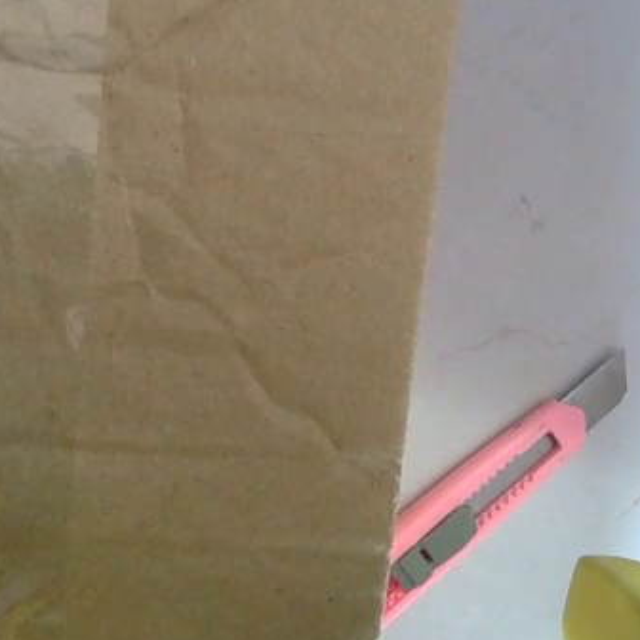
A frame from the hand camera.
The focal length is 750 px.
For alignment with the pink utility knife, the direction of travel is right.
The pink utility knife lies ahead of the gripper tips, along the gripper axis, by 0.169 metres.
